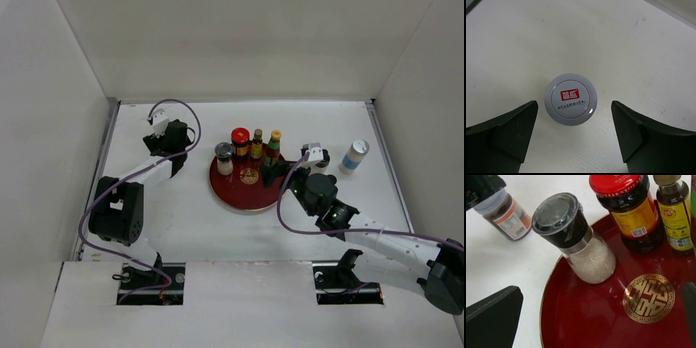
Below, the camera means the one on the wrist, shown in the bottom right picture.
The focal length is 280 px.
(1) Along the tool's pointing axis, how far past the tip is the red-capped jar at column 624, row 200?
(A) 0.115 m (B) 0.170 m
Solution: B
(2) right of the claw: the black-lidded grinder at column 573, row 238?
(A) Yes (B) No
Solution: B
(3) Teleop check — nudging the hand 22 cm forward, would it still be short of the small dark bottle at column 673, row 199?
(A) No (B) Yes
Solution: A
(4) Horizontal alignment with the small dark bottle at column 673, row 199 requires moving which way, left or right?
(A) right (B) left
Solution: A
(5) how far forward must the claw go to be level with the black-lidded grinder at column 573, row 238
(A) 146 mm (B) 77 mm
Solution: A
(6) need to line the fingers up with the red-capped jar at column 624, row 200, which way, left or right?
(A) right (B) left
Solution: A
